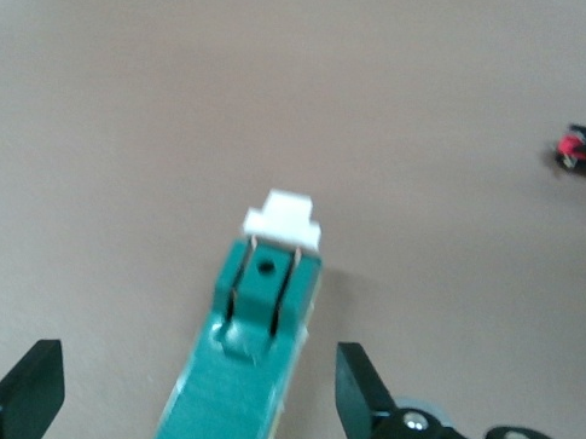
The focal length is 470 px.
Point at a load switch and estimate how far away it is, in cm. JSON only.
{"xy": [243, 374], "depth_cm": 20.5}
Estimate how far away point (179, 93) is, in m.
0.392
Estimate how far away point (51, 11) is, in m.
0.506
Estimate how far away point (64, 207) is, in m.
0.320
